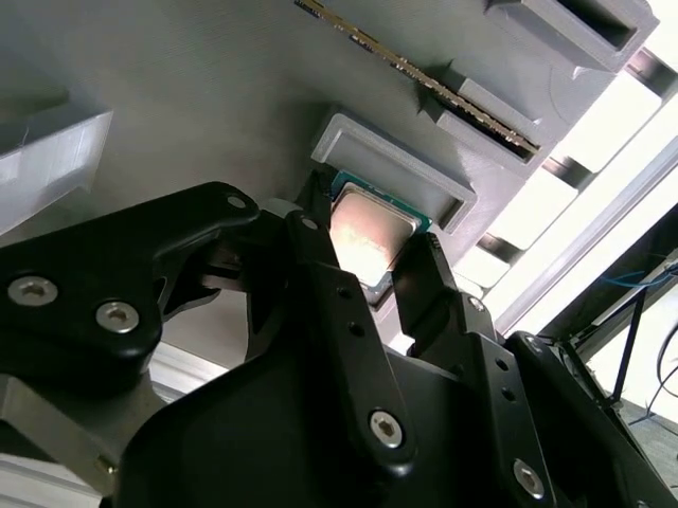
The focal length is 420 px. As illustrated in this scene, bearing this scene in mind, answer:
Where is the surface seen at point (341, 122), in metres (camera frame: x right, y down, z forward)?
(0.001, -0.041, 0.133)

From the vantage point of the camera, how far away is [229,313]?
0.19 metres

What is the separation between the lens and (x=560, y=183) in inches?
6.35

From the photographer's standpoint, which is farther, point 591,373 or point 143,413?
point 591,373

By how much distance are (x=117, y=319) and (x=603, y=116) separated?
164mm

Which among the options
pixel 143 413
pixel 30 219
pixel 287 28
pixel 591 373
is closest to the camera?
pixel 143 413

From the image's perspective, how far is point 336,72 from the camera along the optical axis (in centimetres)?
13.7

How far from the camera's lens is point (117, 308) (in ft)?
0.22

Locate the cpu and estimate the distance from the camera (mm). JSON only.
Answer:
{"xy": [372, 228], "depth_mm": 149}

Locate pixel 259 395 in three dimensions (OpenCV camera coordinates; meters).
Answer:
(-0.013, 0.023, 0.067)

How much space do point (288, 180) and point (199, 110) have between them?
0.127 feet

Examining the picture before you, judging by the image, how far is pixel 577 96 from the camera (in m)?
0.14

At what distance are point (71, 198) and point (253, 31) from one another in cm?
9.7

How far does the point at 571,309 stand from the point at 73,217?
4.360 ft

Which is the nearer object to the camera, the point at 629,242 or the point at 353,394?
the point at 353,394

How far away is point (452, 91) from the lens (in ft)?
0.40

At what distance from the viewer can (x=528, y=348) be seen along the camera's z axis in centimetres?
10.9

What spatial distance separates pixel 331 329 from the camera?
7.8cm

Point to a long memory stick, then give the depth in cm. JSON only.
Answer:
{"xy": [421, 76], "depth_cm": 12.4}
